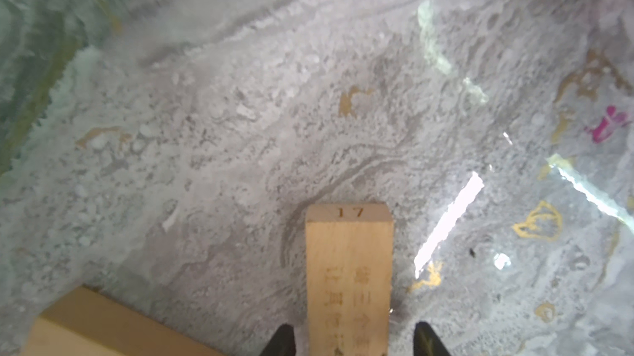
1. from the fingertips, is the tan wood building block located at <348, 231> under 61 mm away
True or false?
true
